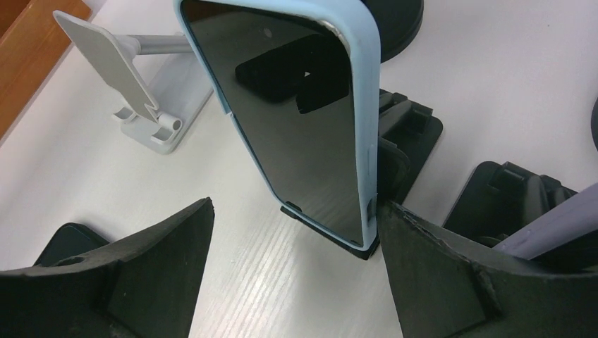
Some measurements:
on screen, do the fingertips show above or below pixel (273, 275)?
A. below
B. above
B
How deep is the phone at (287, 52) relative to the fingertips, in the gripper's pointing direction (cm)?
0.6 cm
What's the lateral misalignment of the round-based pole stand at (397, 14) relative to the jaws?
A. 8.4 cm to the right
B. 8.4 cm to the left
A
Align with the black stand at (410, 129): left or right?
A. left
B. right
B
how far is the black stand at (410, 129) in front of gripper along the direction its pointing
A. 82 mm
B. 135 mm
A
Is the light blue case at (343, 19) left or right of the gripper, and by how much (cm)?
1.4 cm to the right
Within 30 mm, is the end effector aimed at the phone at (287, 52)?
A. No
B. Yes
A
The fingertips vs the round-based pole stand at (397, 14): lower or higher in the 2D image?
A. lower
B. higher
A
